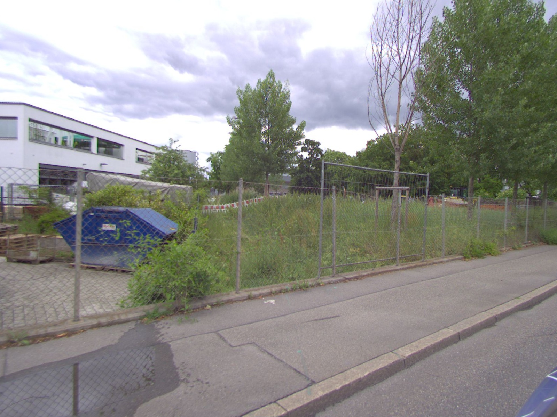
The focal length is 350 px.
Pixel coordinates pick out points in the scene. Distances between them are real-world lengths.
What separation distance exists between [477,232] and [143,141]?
36.8 metres

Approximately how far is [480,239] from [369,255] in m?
3.14

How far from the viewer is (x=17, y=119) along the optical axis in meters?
22.5

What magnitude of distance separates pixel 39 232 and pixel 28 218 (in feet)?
5.11

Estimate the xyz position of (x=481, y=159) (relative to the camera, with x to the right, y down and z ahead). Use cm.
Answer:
(743, -172, 1256)

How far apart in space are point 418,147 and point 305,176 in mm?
19863

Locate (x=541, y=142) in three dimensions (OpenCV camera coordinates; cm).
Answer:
(966, -234, 1261)

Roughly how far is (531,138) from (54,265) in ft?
56.2

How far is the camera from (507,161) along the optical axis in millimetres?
12398

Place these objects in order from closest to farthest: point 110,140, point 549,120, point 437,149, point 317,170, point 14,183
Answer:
point 549,120 → point 437,149 → point 14,183 → point 110,140 → point 317,170

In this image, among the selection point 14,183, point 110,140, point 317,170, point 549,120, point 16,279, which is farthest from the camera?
point 317,170

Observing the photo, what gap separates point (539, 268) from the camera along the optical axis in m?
7.95

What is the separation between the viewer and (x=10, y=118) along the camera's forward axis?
2282 centimetres

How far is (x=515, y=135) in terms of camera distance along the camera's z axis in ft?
41.2

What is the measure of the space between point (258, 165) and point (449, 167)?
13306mm

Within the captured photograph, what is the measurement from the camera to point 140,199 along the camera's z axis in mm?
16159

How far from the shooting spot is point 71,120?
27.1 m

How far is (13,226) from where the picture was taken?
1543cm

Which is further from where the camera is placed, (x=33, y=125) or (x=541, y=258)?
(x=33, y=125)

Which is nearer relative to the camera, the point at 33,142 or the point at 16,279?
the point at 16,279

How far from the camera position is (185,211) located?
48.9ft

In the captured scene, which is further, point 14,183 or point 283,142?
point 283,142

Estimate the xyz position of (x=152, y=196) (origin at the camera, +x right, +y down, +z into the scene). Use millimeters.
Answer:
(-6019, -546, 16566)
